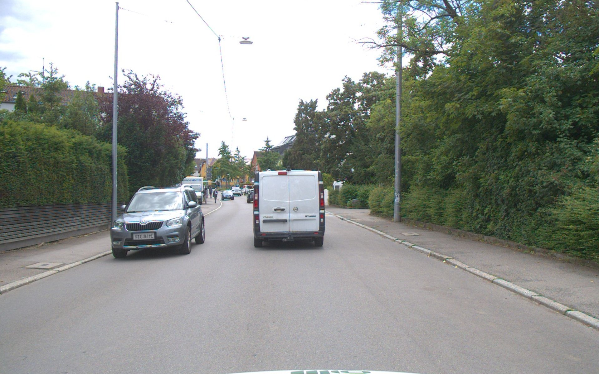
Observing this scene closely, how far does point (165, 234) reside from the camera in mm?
11830

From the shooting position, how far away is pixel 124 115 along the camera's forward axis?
23.1 m

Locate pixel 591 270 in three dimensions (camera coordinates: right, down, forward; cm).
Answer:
(512, 147, 899)

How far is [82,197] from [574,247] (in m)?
13.8

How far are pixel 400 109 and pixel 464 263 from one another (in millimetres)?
13855

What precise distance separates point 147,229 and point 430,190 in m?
11.7

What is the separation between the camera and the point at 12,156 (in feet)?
38.4

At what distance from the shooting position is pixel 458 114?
1507 centimetres

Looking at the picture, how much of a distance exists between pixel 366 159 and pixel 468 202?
921 inches

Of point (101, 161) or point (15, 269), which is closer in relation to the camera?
point (15, 269)

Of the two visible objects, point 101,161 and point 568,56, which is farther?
point 101,161

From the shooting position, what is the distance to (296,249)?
1249 centimetres

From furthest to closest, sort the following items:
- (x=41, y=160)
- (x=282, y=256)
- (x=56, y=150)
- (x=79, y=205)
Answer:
(x=79, y=205), (x=56, y=150), (x=41, y=160), (x=282, y=256)

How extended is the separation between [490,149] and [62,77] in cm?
2267

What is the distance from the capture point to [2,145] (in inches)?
452

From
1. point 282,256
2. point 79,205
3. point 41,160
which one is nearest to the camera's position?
point 282,256

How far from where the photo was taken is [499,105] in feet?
40.5

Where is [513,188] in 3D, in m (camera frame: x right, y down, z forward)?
(5.16, 0.09, 12.44)

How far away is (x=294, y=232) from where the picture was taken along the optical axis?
12.3 metres

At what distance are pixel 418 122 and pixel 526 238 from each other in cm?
967

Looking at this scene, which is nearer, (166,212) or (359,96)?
(166,212)

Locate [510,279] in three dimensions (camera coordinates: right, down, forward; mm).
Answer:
(3461, 1524, 8470)

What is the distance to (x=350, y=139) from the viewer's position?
43.8 metres
